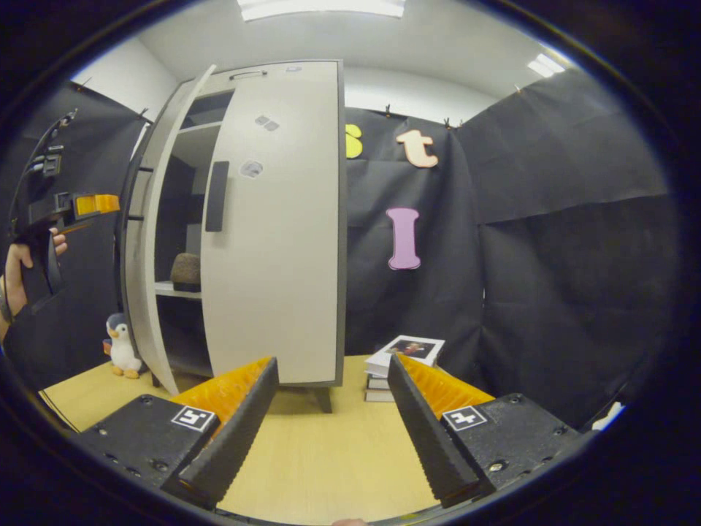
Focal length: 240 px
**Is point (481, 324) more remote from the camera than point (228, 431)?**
Yes.

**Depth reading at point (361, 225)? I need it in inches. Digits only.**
37.3

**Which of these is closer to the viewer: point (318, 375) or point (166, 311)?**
point (318, 375)

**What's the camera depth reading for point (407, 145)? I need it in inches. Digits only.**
39.5

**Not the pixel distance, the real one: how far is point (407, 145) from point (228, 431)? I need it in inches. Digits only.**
49.0

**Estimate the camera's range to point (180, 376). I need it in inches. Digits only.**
19.0

